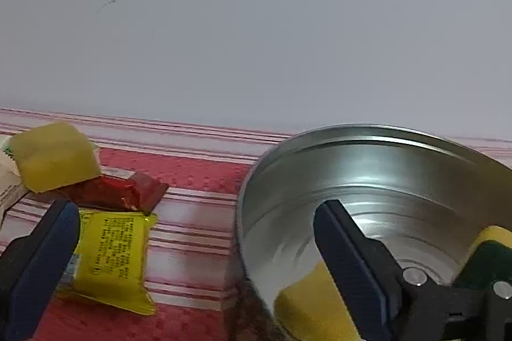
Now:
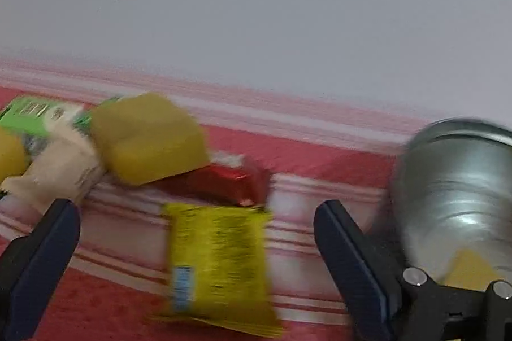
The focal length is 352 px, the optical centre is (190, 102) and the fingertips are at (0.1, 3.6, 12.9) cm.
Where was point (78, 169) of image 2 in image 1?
[4, 185]
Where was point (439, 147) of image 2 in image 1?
[328, 153]
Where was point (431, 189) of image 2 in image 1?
[322, 195]
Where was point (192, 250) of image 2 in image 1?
[82, 242]
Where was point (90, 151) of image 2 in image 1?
[16, 172]
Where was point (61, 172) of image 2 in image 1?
out of view
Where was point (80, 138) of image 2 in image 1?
[9, 161]
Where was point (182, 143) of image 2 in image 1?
[73, 157]
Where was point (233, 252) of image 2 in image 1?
[114, 244]
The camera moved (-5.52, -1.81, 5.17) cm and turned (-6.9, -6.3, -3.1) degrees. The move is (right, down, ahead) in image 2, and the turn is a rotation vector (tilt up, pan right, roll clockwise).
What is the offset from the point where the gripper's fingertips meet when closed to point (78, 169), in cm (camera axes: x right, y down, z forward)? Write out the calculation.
In image 1: (4, 185)
Lens distortion: too large to triangulate
Estimated depth: about 24.0 cm
Right of the camera: about -8.0 cm
Down from the camera: about 4.8 cm
From the fingertips = (right, down, depth) - fingertips = (-8.0, 4.8, 24.0) - (0.1, 3.6, 12.9) = (-8.1, 1.2, 11.1) cm
Between the fingers? no
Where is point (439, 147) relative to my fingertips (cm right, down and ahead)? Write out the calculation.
In image 1: (328, 153)
Lens distortion: too large to triangulate
Estimated depth: about 21.7 cm
Right of the camera: about 19.0 cm
Down from the camera: about 3.4 cm
From the fingertips = (right, down, depth) - fingertips = (19.0, 3.4, 21.7) - (0.1, 3.6, 12.9) = (18.9, -0.2, 8.8) cm
Between the fingers? no
